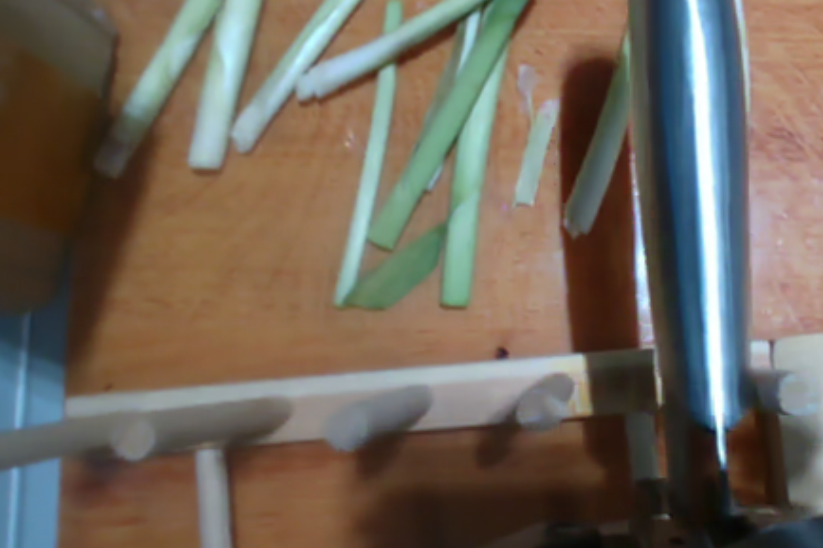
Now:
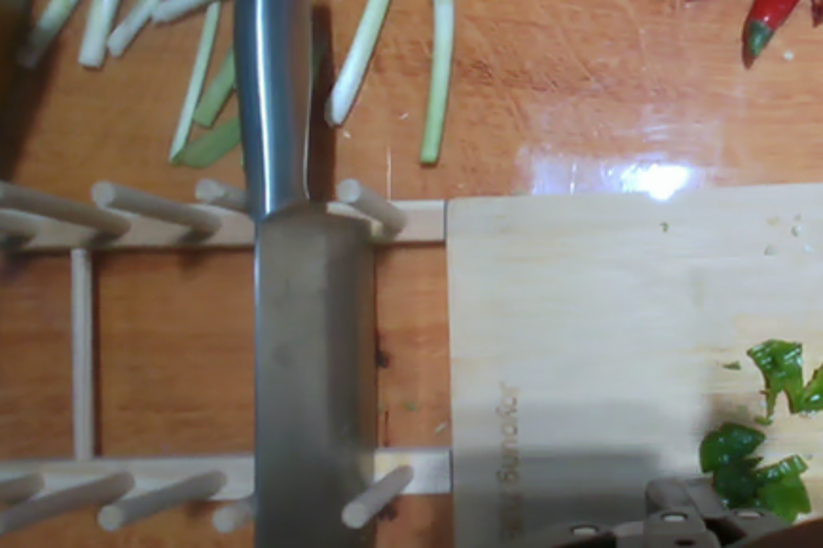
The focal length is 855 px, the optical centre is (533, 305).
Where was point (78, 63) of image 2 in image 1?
[187, 165]
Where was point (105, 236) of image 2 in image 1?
[251, 433]
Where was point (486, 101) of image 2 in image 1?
[795, 184]
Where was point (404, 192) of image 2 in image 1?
hidden
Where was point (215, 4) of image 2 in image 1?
[389, 69]
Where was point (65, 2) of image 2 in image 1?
[163, 76]
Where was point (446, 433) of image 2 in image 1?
out of view
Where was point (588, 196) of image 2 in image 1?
out of view
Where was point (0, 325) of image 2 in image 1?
out of view
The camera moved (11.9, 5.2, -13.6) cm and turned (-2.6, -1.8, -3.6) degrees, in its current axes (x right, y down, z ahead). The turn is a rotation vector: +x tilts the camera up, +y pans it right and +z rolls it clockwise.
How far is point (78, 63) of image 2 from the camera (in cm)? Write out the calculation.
In image 1: (187, 165)
Lens distortion: small
Without the rotation = (187, 165) rotated by (2.6, 1.8, 3.6) degrees = (226, 106)
Shift in x = 226 - 78 = 148 px
Pixels from centre = 226 - 533 = -307 px
Depth = (focal length × move right - pixels from centre × move ahead) / shift = (855 × 11.9 - (-307) × (-13.6)) / 148 = (10174.5 - 4175.2) / 148 = 5999.3 / 148 = 40.5 cm
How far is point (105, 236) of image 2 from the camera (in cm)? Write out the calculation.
In image 1: (251, 433)
Lens distortion: small
Without the rotation = (251, 433) rotated by (2.6, 1.8, 3.6) degrees = (276, 376)
Shift in x = 276 - 105 = 171 px
Pixels from centre = 276 - 533 = -257 px
Depth = (focal length × move right - pixels from centre × move ahead) / shift = (855 × 11.9 - (-257) × (-13.6)) / 171 = (10174.5 - 3495.2) / 171 = 6679.3 / 171 = 39.1 cm
